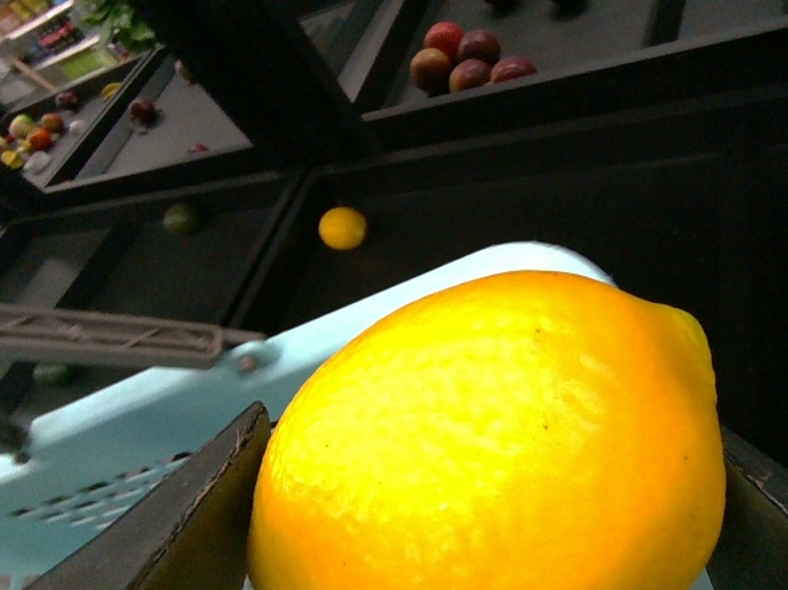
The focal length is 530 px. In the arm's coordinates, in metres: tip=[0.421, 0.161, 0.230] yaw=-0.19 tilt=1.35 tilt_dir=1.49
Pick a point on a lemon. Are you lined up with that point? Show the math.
Lemon: at (480, 471)
Where the gripper would land if lowered vertically: (469, 423)
Error right in the picture ~ 0.011 m
Error up in the picture ~ -0.024 m
Picture right, in the arm's axes = (cos(yaw), sin(yaw)) = (cos(-0.19), sin(-0.19)) = (0.982, -0.189)
Picture up, in the arm's axes = (-sin(yaw), cos(yaw)) = (0.189, 0.982)
Move = error right * picture right + error up * picture up = 0.011 * (0.982, -0.189) + (-0.024) * (0.189, 0.982) = (0.006, -0.026) m
Target = tip + move = (0.421, 0.161) + (0.006, -0.026) = (0.427, 0.135) m
Distance to move = sqrt(0.006**2 + (-0.026)**2) = 0.027 m
Lined up (within 0.02 m)? 0.027 >= 0.02, so no
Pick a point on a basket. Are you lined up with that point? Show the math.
Basket: at (159, 405)
Where the gripper would land if lowered vertically: (469, 423)
Error right in the picture ~ -0.130 m
Error up in the picture ~ 0.057 m
Picture right, in the arm's axes = (cos(yaw), sin(yaw)) = (cos(-0.19), sin(-0.19)) = (0.982, -0.189)
Picture up, in the arm's axes = (-sin(yaw), cos(yaw)) = (0.189, 0.982)
Move = error right * picture right + error up * picture up = -0.130 * (0.982, -0.189) + 0.057 * (0.189, 0.982) = (-0.117, 0.081) m
Target = tip + move = (0.421, 0.161) + (-0.117, 0.081) = (0.304, 0.242) m
Distance to move = sqrt((-0.117)**2 + 0.081**2) = 0.142 m
Lined up (within 0.02 m)? 0.142 >= 0.02, so no
